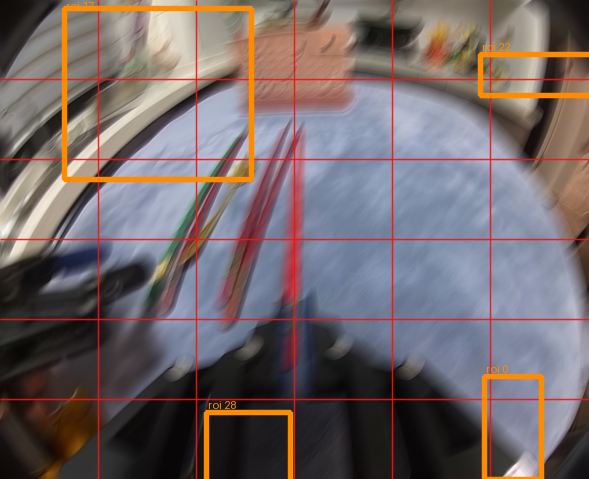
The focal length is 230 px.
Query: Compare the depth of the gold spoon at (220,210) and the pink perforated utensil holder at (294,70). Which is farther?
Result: the pink perforated utensil holder
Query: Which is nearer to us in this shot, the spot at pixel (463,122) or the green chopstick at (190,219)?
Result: the green chopstick at (190,219)
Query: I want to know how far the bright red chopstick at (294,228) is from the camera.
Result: 167 mm
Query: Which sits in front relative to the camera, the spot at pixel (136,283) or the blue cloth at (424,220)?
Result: the spot at pixel (136,283)
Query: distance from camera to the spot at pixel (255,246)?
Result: 160 mm
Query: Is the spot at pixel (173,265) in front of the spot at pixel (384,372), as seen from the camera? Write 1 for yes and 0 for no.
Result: 0
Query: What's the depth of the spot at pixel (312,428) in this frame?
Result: 91 mm
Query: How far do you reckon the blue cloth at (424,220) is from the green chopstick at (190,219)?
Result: 198 mm
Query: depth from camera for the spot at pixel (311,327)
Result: 92 mm
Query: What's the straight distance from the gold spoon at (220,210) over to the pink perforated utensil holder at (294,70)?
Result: 257 mm
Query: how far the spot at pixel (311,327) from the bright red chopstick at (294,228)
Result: 89 mm
